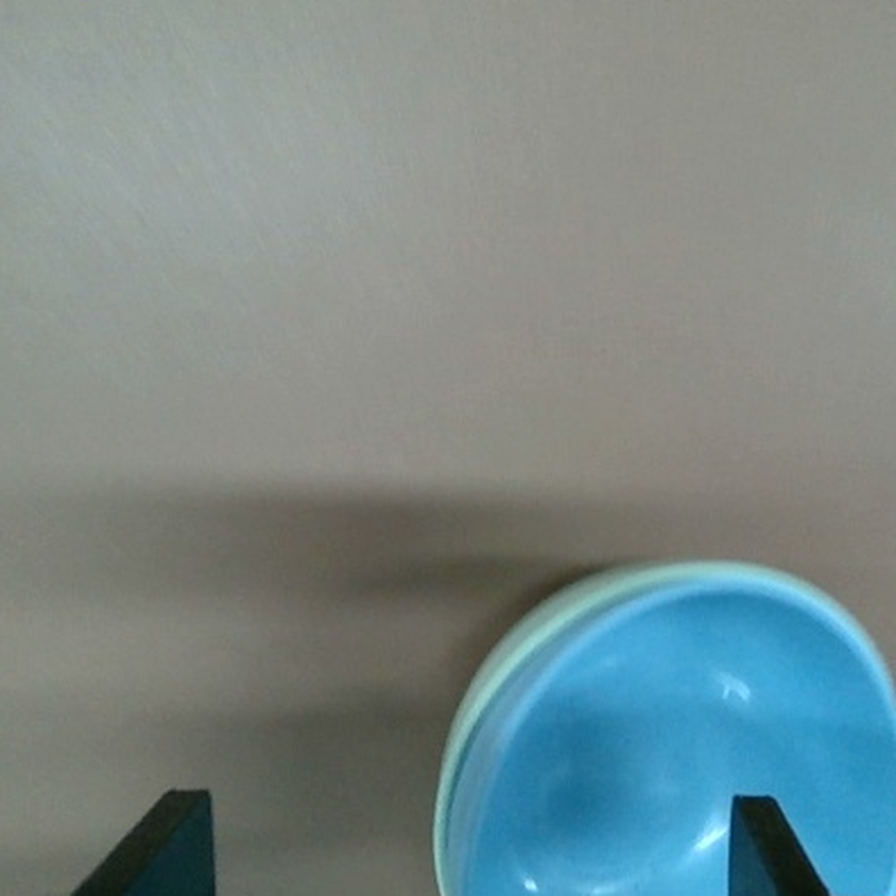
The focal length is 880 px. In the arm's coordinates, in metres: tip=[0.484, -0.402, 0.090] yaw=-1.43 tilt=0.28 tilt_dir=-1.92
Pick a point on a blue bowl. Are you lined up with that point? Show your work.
Blue bowl: pixel (666, 688)
Spot straight below the gripper: (412, 630)
Offset right in the image ≈ 0.069 m
Offset up in the image ≈ -0.019 m
Image right, in the arm's axes = (cos(yaw), sin(yaw)) = (cos(-1.43), sin(-1.43)) = (0.140, -0.990)
Image up, in the arm's axes = (-sin(yaw), cos(yaw)) = (0.990, 0.140)
Move = offset right × image right + offset up × image up = 0.069 × (0.140, -0.990) + (-0.019) × (0.990, 0.140) = (-0.009, -0.071) m
Target = tip + move = (0.484, -0.402) + (-0.009, -0.071) = (0.475, -0.473) m
Distance to move = √((-0.009)² + (-0.071)²) = 0.072 m
Lined up (within 0.02 m)? 0.072 ≥ 0.02, so no
